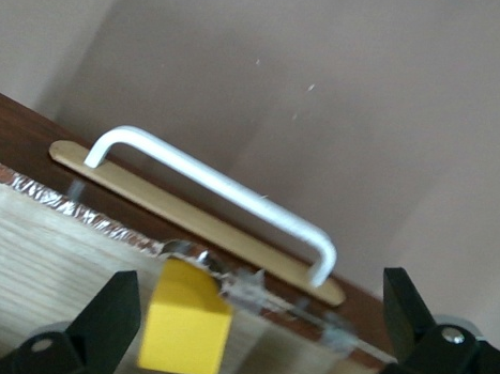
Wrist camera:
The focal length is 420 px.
The handle lies ahead of the gripper tips, along the gripper axis, by 3.2 inches.
The yellow block lies ahead of the gripper tips, along the gripper axis, by 2.8 inches.
Judging by the wrist camera, the tool tip reaches alignment with the yellow block by moving down.
